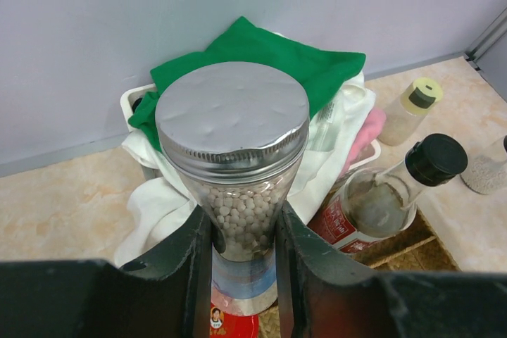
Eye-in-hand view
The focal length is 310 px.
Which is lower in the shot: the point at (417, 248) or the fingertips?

the point at (417, 248)

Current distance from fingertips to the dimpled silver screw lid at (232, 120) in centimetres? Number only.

6.5

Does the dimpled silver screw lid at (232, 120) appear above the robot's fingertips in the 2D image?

yes

